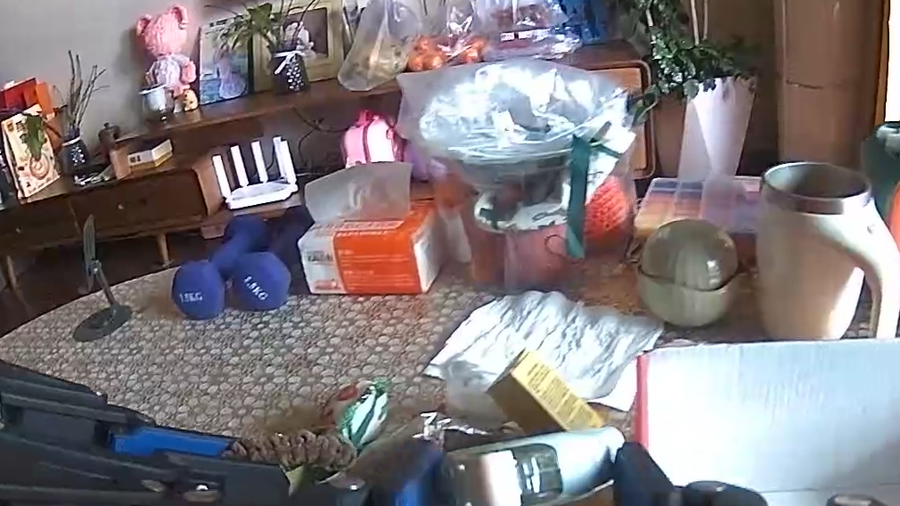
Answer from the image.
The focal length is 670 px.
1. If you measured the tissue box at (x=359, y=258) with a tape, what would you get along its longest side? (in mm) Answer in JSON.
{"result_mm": 148}
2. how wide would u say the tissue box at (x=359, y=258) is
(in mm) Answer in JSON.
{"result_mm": 76}
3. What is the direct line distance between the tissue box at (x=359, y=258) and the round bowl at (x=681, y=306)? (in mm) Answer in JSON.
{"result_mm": 317}
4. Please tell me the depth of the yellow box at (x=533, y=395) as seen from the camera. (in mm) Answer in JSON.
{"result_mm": 410}
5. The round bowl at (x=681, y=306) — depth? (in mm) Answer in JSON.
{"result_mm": 529}
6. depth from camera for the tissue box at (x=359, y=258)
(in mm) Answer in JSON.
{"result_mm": 644}
